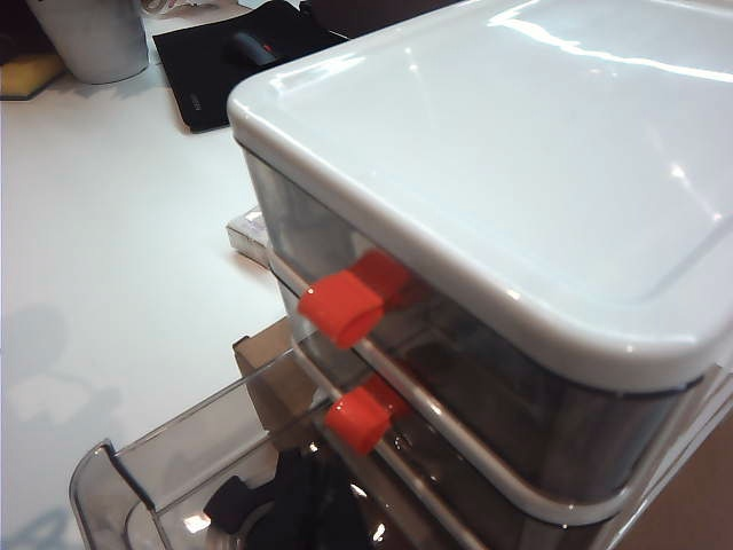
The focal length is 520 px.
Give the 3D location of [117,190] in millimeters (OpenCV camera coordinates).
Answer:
(-280, -90, 574)

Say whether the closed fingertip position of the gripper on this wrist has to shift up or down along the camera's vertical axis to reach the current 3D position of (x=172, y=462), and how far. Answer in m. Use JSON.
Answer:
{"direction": "down", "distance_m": 0.038}

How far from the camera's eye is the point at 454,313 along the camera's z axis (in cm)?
10.4

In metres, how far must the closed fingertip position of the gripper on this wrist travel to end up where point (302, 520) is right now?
0.013

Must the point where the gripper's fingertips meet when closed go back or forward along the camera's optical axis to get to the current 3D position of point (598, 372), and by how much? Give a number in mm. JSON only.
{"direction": "back", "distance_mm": 19}

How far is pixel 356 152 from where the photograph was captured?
11.7cm

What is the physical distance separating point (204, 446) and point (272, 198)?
0.405ft

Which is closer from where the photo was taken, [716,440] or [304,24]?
[716,440]

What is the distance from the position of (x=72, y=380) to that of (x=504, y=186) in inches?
15.22

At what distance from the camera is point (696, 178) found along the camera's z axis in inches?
4.04

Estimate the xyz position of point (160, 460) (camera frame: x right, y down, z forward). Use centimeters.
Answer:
(-8.3, 7.3, 20.5)

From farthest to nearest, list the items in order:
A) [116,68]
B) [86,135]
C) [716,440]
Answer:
[116,68] > [86,135] > [716,440]

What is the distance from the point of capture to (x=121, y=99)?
75.5 cm

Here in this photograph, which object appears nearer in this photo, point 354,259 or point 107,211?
point 354,259

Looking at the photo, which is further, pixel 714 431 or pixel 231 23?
pixel 231 23

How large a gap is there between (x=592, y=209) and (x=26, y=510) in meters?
0.366

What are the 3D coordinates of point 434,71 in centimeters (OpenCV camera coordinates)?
(1.7, -5.6, 14.6)

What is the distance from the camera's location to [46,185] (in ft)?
1.948

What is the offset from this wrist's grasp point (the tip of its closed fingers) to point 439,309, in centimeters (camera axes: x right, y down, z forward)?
(2.3, -3.0, 1.1)

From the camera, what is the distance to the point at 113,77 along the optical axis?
31.67 inches

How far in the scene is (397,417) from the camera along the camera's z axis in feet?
0.494

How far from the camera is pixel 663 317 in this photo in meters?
0.076

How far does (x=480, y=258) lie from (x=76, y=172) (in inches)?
25.40

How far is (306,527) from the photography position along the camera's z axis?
84mm

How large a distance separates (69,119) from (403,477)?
75.1cm

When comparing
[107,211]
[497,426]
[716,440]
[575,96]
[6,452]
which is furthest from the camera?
[107,211]

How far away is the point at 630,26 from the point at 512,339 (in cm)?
13.0
